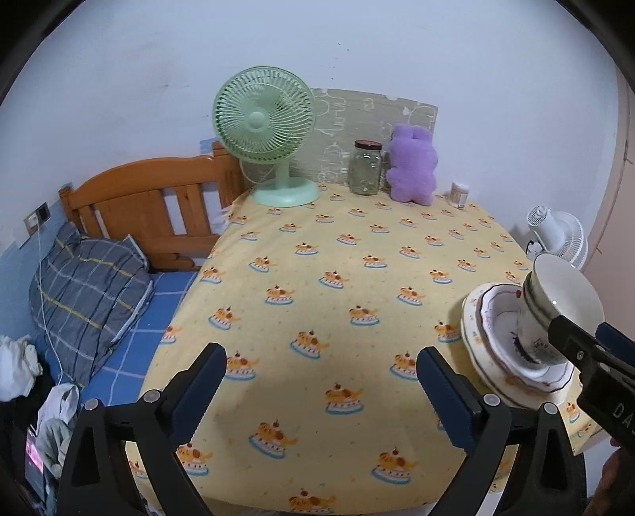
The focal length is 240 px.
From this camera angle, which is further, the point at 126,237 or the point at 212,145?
the point at 126,237

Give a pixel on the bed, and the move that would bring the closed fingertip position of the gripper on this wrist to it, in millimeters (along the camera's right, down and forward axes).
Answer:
(151, 215), offset (-613, -259, 580)

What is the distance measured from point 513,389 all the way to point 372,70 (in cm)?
72.0

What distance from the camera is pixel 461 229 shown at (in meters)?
0.506

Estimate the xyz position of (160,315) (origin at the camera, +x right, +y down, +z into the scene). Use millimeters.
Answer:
(-499, 120, 640)

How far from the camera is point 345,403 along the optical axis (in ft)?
0.721

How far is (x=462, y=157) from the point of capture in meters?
0.595

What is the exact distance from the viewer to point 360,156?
551 millimetres

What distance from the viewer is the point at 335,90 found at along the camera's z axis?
50.5 cm

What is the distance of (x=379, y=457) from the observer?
17.4 cm

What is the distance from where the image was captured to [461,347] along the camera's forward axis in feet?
0.877

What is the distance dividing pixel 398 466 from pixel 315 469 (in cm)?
7.6

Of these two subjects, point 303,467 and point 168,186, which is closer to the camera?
point 303,467

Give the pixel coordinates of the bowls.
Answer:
[555, 302]

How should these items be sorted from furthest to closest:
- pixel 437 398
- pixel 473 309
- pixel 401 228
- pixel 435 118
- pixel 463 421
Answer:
pixel 435 118 > pixel 401 228 > pixel 473 309 > pixel 437 398 > pixel 463 421

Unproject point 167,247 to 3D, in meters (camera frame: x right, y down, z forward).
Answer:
(-0.588, -0.116, 0.804)

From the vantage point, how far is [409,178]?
0.553m

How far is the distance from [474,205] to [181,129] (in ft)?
3.100

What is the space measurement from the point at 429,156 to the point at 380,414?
0.593 m
